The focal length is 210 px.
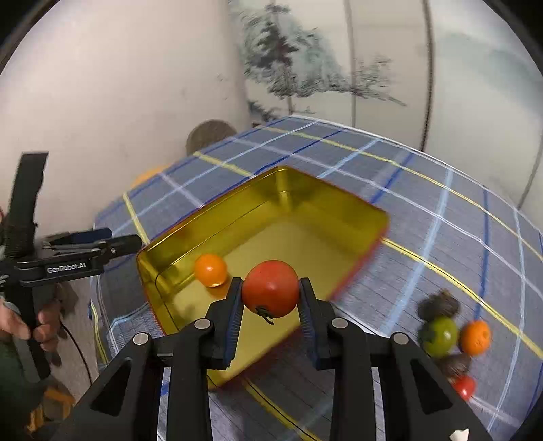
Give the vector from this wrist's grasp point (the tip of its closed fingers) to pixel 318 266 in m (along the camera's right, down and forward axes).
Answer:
(0.053, 0.003, 0.094)

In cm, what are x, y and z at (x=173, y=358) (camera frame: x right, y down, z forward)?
(-3.2, 4.3, 5.5)

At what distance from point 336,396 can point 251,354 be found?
138 mm

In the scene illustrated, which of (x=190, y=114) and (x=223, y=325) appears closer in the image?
(x=223, y=325)

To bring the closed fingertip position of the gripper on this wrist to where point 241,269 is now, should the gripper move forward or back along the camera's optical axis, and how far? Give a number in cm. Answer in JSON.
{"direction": "forward", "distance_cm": 10.5}

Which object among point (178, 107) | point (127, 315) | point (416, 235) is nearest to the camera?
point (127, 315)

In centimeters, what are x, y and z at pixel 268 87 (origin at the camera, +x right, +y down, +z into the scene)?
(-0.7, -105.7, 128.2)

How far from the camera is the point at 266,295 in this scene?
9.7cm

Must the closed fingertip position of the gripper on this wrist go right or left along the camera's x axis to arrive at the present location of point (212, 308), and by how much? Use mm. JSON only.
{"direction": "left", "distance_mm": 27}

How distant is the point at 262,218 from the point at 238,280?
0.18 m

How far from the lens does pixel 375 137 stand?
458 millimetres

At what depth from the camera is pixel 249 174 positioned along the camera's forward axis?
383mm

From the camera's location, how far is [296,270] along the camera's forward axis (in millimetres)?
224

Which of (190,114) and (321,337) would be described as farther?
(190,114)

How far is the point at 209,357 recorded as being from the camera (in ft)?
0.21

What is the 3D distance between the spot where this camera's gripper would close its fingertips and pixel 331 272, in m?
0.11

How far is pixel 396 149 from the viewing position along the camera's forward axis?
40.5 cm

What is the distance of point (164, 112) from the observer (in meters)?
1.23

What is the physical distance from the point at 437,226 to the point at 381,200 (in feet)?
0.32

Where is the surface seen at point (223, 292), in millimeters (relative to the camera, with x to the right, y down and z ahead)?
(-50, 67, 217)

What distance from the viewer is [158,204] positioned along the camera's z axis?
1.197 ft

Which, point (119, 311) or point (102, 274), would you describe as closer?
point (119, 311)

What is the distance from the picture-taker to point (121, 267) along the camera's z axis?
0.849 ft

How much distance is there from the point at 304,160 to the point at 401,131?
2.107ft

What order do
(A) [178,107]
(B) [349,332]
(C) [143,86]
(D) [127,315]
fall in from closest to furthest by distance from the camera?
(B) [349,332] → (D) [127,315] → (C) [143,86] → (A) [178,107]

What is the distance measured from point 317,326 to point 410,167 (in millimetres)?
418

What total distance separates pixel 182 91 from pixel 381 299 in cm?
172.6
